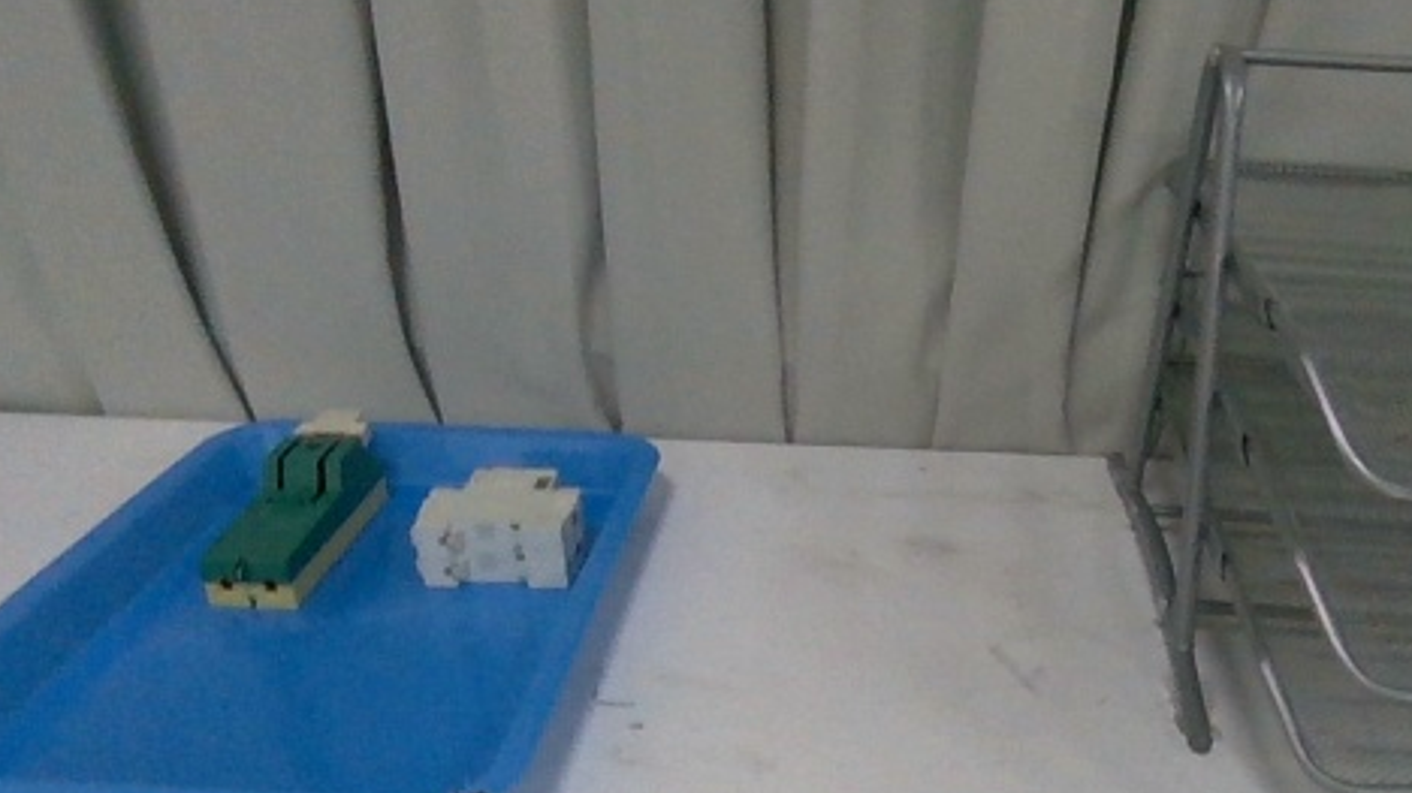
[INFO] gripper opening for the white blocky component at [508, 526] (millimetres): 80
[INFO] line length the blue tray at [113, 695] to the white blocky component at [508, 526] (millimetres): 187
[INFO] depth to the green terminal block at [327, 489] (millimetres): 613
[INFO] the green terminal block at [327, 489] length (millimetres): 116
